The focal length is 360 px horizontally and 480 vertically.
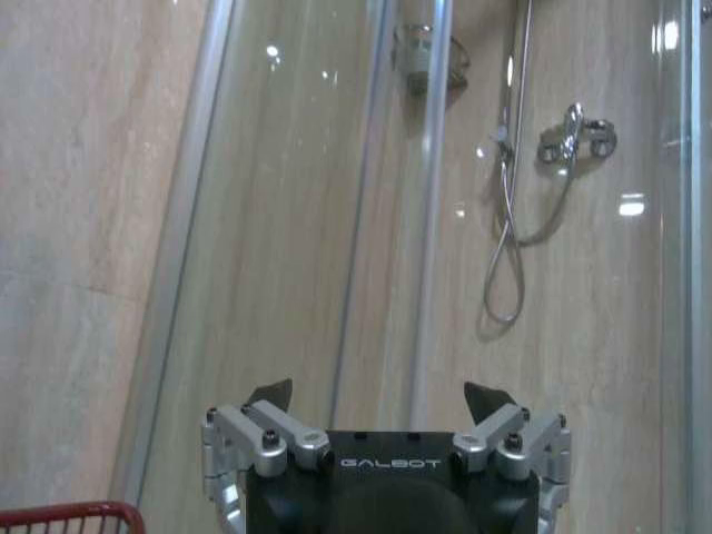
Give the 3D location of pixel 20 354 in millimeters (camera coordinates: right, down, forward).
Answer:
(-404, 73, 429)

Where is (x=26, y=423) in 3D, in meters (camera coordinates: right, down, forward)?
(-0.405, 0.137, 0.438)

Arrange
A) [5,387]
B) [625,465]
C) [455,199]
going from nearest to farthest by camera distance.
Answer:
[5,387], [625,465], [455,199]

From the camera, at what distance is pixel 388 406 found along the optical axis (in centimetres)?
112.1

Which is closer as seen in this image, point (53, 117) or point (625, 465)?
point (53, 117)

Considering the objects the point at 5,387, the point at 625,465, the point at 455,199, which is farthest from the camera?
the point at 455,199

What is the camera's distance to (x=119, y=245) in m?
0.510

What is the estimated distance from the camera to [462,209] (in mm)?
1131

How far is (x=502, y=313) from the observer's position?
3.363 feet

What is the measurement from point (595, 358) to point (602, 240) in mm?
231

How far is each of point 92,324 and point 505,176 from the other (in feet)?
3.336

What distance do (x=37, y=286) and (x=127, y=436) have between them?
0.636 ft

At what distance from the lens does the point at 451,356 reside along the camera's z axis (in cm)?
106.9

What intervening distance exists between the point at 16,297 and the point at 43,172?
11.6 centimetres

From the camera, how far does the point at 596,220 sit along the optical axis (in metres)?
0.952

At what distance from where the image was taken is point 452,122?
1.183 metres

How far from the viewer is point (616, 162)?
0.943 meters

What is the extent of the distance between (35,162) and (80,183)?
47 mm

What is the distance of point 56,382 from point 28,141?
22.3 cm

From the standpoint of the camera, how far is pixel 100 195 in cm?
49.0

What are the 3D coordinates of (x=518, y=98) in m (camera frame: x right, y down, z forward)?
(0.472, -0.389, 1.079)

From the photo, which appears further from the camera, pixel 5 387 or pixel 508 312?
pixel 508 312

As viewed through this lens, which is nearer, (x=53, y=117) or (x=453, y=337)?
(x=53, y=117)
